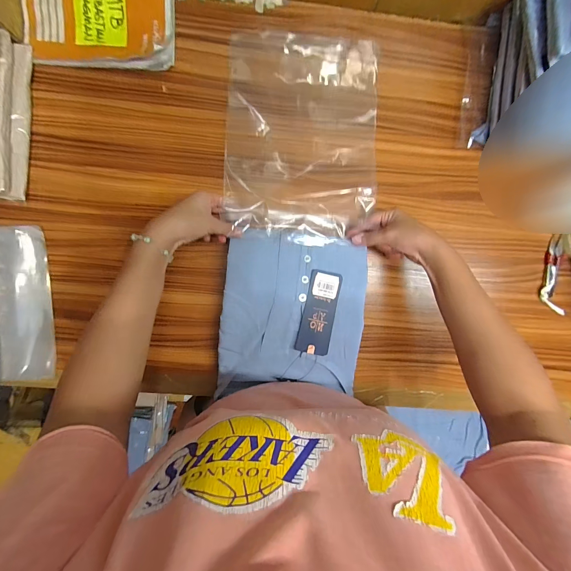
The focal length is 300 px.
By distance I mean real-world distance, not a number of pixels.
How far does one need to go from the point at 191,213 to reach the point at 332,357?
0.279 meters

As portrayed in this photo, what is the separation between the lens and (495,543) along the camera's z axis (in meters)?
0.175

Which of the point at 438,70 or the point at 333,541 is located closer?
the point at 333,541

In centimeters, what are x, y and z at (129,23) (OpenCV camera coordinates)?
(-22.5, -37.7, 42.5)

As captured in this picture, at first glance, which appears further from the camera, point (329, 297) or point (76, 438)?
point (329, 297)

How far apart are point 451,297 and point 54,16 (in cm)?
66.4

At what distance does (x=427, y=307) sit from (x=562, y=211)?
0.865ft

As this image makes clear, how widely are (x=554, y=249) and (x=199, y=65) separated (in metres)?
0.637

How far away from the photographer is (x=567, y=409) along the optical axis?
512mm

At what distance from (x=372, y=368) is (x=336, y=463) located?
11.49 inches

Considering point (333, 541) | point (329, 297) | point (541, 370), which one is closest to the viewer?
point (333, 541)

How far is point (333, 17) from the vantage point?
1.464ft

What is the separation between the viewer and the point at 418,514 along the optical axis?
181 millimetres

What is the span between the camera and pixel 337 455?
218 mm

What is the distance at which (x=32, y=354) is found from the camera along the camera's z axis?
471mm

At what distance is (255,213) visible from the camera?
41.9 centimetres

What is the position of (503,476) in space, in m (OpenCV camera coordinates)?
(0.185, 0.162, 0.250)

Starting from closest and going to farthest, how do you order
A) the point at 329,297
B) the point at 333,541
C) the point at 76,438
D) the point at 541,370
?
the point at 333,541, the point at 76,438, the point at 541,370, the point at 329,297

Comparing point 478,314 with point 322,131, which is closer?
point 478,314

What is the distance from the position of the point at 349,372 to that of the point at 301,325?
0.104 metres

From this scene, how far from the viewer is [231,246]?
0.425 meters

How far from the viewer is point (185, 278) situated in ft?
1.464

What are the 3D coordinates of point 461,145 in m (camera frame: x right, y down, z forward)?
(0.275, -0.218, 0.460)
